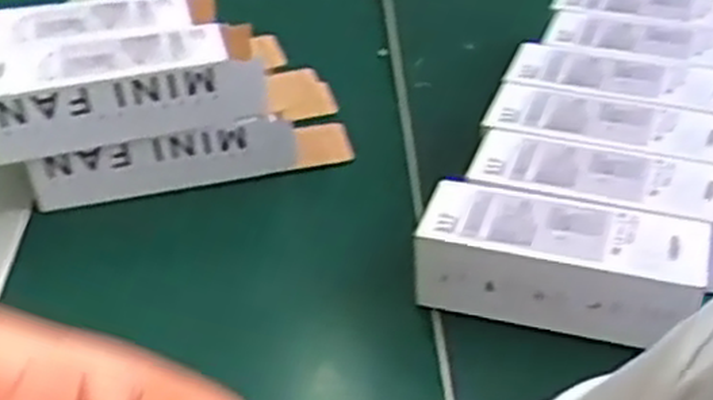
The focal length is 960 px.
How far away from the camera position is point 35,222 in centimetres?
74.2

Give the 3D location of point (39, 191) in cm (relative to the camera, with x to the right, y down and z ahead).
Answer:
(-24.0, -0.7, 72.6)

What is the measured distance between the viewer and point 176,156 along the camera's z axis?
734mm

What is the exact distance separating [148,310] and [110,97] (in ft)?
0.687

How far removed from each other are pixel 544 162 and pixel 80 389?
474mm

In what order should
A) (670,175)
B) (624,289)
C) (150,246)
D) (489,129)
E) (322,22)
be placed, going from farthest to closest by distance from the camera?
(322,22) > (150,246) > (489,129) > (670,175) > (624,289)

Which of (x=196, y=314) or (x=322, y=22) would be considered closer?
(x=196, y=314)

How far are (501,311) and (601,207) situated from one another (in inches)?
3.67

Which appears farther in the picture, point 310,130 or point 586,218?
point 310,130

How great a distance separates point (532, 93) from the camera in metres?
0.720

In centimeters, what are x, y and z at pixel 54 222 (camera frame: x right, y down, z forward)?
(-23.5, 1.7, 74.5)

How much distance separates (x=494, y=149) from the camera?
67.0 centimetres

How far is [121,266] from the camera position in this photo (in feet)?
2.564

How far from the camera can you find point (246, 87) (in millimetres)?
705

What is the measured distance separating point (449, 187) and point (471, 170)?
0.028 meters

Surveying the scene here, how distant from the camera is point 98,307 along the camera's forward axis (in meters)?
0.793

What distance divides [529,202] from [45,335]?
0.436 meters

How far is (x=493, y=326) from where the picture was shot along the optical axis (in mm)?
623

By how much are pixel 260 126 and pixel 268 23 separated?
355 mm

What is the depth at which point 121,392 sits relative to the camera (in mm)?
232

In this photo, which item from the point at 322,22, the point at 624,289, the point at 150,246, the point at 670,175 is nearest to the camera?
the point at 624,289

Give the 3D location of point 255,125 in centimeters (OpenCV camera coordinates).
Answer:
(-7.7, -5.7, 73.0)
